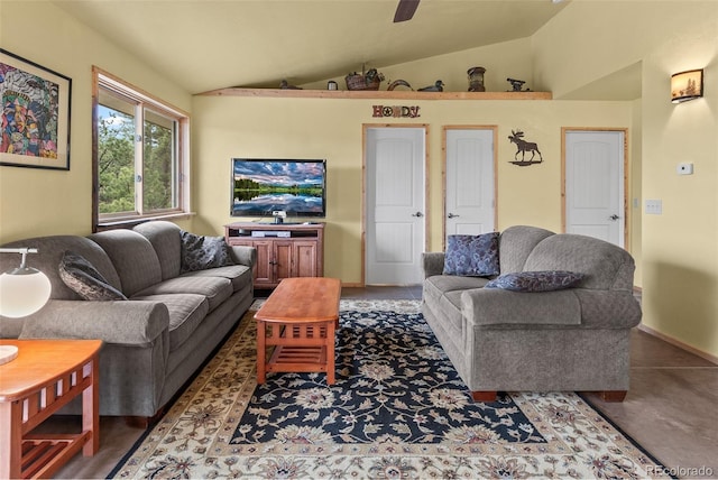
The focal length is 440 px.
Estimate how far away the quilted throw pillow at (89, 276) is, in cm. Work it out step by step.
Edge pixels: (65, 252), (116, 300)
Physical size ≈ 36.7 cm
Size in pixels = √((116 - 65)² + (300 - 252)²) = 70 px
Depth = focal length · physical size / size in pixels = 440 · 36.7 / 70 = 230.7 cm
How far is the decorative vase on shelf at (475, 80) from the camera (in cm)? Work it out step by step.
Edge pixels: (476, 66), (476, 92)
Physical size ≈ 34.0 cm
Size in pixels = 92 - 66 = 26 px
Depth = focal length · physical size / size in pixels = 440 · 34.0 / 26 = 575.4 cm
